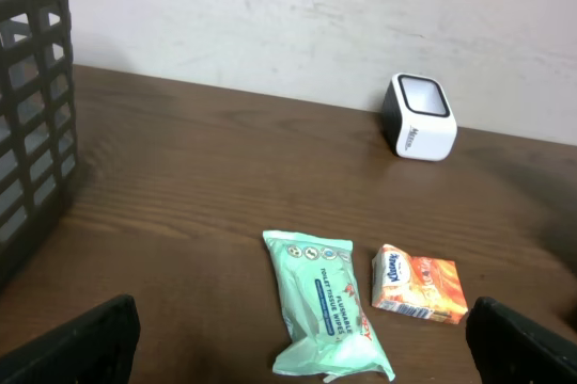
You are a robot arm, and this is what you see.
Question: How far in the gripper's pointing direction does the small orange-white packet seen at <416, 287> lie beyond the fingertips? Answer in cm. Tell me briefly.
Answer: About 14.7 cm, forward only.

Question: would 13 cm of forward travel leave the gripper short of the wipes packet seen at <334, 348>
Answer: no

Question: Need the left-right offset of the wipes packet seen at <334, 348> wrt the fingertips. Answer in cm. Tell me briefly.
Answer: Best guess: 2.4 cm right.

Question: Does reaching the small orange-white packet seen at <416, 287> mean moving the hand left or right? Tell me briefly.
Answer: Right.

